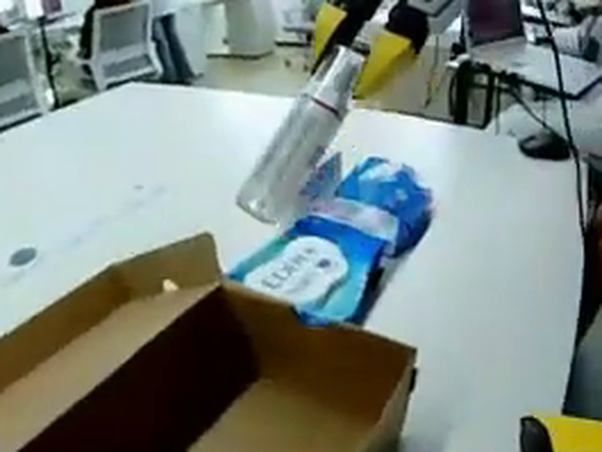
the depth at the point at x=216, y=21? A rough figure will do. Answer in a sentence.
Measured from the camera, the point at x=216, y=21 is 4941 millimetres away.
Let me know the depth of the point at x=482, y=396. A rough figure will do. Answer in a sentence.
The point at x=482, y=396 sits 356 millimetres from the camera.
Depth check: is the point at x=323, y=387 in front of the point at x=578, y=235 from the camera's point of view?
yes
